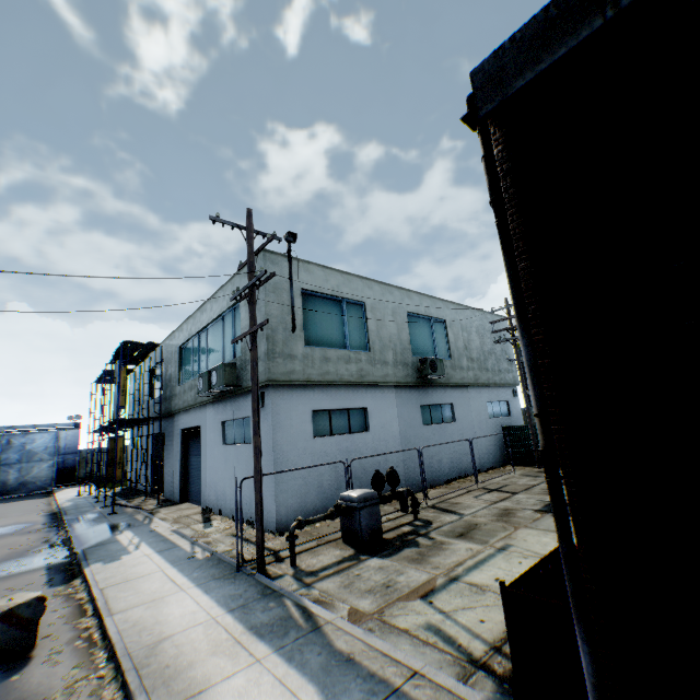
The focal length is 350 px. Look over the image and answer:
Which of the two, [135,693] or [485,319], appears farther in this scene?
[485,319]

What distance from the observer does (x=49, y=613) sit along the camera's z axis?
7.77 m

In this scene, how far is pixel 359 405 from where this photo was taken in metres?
14.8

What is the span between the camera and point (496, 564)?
25.1 ft

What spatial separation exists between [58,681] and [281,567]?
4300mm

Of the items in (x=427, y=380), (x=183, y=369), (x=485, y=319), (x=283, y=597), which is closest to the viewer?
(x=283, y=597)

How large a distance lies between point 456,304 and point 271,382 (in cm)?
1373

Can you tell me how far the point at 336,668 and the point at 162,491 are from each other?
2152 centimetres

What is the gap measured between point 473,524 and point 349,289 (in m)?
10.2

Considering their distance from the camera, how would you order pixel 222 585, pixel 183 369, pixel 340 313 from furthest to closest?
pixel 183 369, pixel 340 313, pixel 222 585

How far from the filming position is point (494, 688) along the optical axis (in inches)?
166

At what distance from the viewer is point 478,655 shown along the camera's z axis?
15.8 feet

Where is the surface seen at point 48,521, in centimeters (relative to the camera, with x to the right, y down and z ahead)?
(-1590, 903, 1847)

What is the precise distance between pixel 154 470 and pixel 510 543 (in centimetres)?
2397

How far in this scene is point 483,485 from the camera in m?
16.3

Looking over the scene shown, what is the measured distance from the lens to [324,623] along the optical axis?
595cm

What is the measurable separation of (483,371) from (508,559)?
49.9 feet

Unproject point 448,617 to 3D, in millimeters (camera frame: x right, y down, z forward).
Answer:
(1641, 4432, 5801)

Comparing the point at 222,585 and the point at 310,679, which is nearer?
the point at 310,679

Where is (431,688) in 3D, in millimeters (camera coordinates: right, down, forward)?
(1003, 4167, 4309)

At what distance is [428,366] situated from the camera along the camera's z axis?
1697 centimetres

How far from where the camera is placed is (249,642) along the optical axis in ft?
18.4

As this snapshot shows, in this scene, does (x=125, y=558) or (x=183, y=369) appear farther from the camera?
(x=183, y=369)
